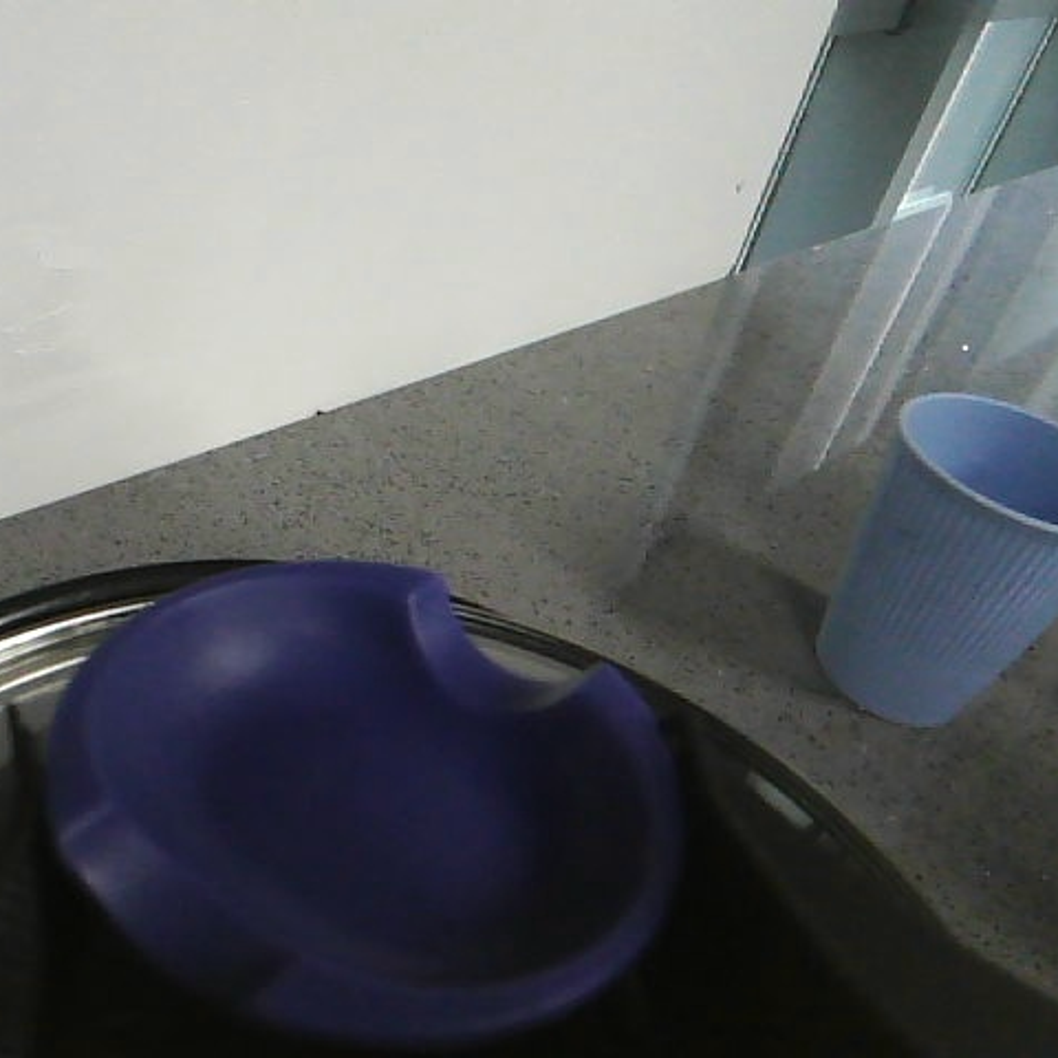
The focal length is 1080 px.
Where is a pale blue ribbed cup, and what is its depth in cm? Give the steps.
Pixel: (962, 567)
Opposite edges: (908, 721), (1025, 410)
Size in the image = sqrt((1025 - 908)**2 + (721 - 410)**2) = 332 px
Actual size ~ 11.8 cm
Distance = focal length * actual size / size in the image = 1080 * 11.8 / 332 = 38.4 cm
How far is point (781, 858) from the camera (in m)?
0.09
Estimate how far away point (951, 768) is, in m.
0.39
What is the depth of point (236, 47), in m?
0.36
